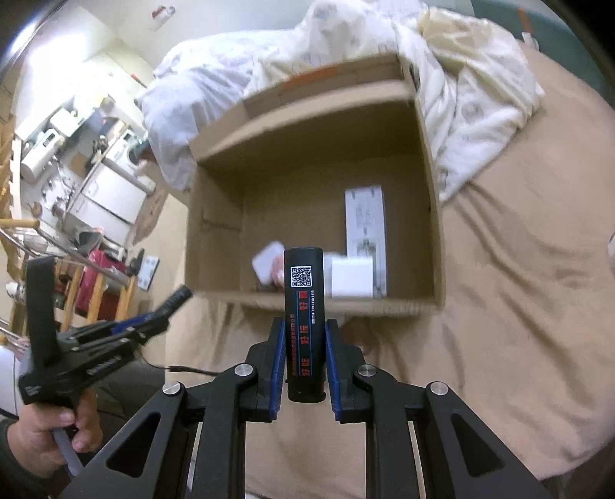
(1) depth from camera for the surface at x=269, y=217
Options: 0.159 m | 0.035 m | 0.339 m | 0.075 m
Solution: 0.339 m
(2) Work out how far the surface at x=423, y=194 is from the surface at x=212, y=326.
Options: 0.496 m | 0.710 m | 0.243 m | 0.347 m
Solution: 0.347 m
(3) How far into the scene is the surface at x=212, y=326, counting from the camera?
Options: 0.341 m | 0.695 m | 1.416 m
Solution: 0.341 m
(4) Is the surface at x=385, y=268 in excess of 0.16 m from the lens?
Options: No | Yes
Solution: Yes
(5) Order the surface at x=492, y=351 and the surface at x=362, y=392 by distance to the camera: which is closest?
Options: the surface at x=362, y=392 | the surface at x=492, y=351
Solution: the surface at x=362, y=392
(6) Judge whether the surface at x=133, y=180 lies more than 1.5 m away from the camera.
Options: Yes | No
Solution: Yes
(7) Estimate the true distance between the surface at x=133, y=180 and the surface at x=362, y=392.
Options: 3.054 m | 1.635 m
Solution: 3.054 m
